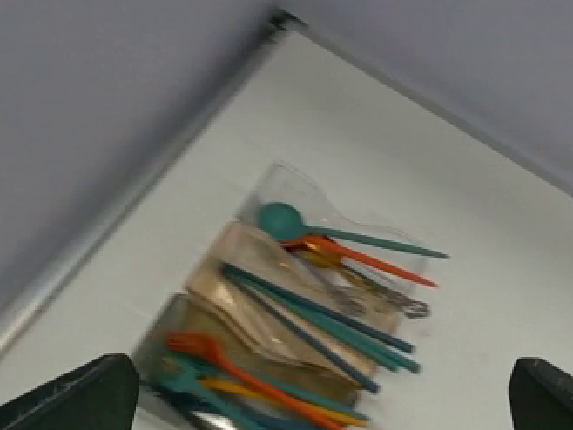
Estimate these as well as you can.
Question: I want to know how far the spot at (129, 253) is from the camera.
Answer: 601 mm

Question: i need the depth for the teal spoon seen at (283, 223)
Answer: 620 mm

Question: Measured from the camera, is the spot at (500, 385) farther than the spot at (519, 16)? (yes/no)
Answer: no

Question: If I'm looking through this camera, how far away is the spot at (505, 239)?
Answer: 715 mm

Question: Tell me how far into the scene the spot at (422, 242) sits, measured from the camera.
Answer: 685 mm

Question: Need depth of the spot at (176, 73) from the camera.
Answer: 674 mm

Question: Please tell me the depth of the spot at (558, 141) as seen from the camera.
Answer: 788 mm

